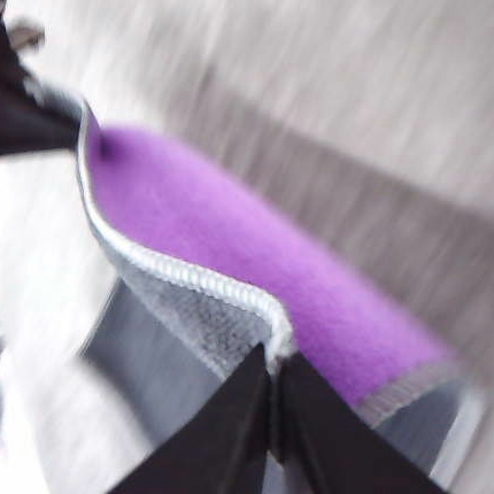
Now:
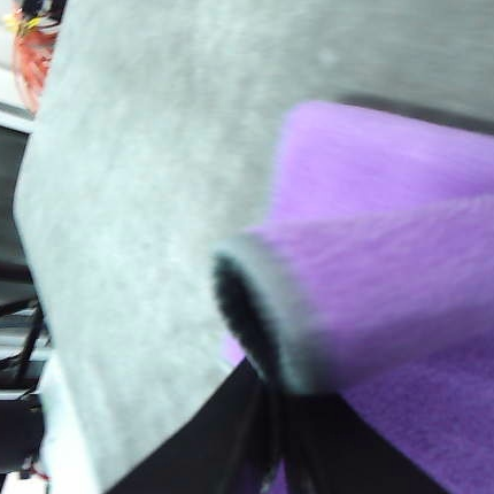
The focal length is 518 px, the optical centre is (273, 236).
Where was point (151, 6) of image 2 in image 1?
[53, 65]
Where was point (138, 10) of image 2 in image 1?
[46, 65]
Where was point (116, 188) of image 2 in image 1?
[36, 219]
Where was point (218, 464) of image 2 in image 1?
on the gripper
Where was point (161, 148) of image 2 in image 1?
[62, 193]
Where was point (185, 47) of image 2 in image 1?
hidden
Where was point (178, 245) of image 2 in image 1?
[73, 274]
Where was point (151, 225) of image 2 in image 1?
[57, 255]
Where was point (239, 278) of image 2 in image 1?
moved
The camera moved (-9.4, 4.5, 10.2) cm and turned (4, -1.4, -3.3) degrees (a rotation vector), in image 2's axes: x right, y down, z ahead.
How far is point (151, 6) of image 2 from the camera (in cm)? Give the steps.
In image 1: (53, 65)
Lens distortion: small
With the camera's turn undone = (53, 65) rotated by (-4, 1.4, 3.3) degrees = (81, 94)
Parallax in y = 94 - 6 = 88 px
Pixels from centre = 94 - 236 = -142 px
Depth = (focal length * move down - pixels from centre * move ahead) / parallax = (518 * 4.5 - (-142) * 10.2) / 88 = (2331 - (-1448.4)) / 88 = 3779.4 / 88 = 42.9 cm
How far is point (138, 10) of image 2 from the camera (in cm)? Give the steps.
In image 1: (46, 65)
Lens distortion: small
With the camera's turn undone = (46, 65) rotated by (-4, 1.4, 3.3) degrees = (74, 94)
Parallax in y = 94 - 10 = 84 px
Pixels from centre = 94 - 236 = -142 px
Depth = (focal length * move down - pixels from centre * move ahead) / parallax = (518 * 4.5 - (-142) * 10.2) / 84 = (2331 - (-1448.4)) / 84 = 3779.4 / 84 = 45.0 cm
